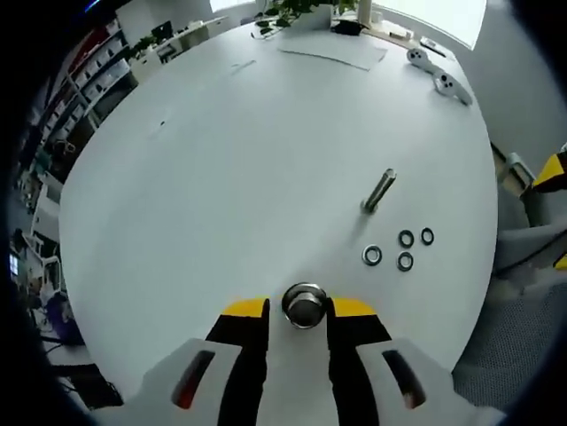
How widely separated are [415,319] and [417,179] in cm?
15.8

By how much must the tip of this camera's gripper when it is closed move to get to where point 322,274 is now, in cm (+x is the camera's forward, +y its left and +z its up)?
(3.7, -2.6, -0.2)

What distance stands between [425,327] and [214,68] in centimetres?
63.1

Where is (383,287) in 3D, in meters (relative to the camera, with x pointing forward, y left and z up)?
(0.153, -0.081, -0.067)

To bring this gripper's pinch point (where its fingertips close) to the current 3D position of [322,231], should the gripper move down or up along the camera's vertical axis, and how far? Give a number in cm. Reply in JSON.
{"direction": "up", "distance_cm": 3.7}

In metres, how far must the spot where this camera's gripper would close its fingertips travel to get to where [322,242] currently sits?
0.060

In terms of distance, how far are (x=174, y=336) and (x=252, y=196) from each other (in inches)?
7.18

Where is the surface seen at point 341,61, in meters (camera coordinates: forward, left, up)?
(0.308, -0.102, 0.348)

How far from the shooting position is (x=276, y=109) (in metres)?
0.242

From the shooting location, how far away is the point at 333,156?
206mm

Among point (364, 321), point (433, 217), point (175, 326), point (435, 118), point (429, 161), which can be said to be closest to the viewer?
point (364, 321)

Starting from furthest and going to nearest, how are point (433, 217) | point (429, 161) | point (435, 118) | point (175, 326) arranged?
1. point (435, 118)
2. point (429, 161)
3. point (433, 217)
4. point (175, 326)

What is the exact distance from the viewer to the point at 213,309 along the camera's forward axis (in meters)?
0.153

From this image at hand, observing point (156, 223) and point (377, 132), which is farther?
point (377, 132)

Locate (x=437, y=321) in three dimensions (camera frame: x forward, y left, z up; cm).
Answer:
(13.3, -14.9, -11.1)

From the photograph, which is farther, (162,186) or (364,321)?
(162,186)

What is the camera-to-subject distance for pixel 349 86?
26.3cm

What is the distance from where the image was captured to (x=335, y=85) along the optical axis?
264 millimetres

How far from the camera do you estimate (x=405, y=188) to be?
188 mm

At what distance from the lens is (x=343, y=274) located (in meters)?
0.160

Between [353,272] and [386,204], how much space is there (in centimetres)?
7.9

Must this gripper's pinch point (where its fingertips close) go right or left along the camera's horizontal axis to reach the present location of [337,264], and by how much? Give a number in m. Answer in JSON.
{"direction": "right", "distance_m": 0.040}

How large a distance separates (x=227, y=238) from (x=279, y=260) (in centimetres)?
5.8

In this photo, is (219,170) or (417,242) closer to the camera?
(417,242)

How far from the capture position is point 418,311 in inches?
5.53

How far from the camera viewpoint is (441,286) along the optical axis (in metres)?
0.146

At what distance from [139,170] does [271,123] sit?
0.234 meters
